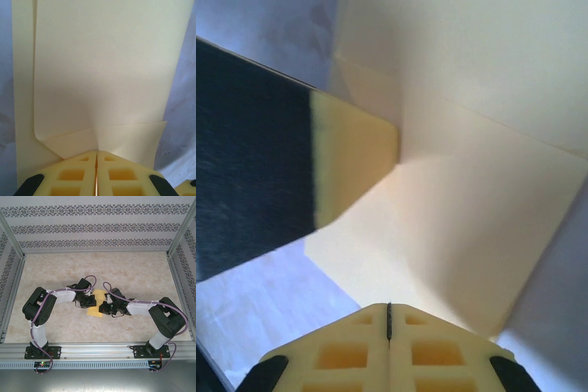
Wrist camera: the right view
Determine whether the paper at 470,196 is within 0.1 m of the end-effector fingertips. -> yes
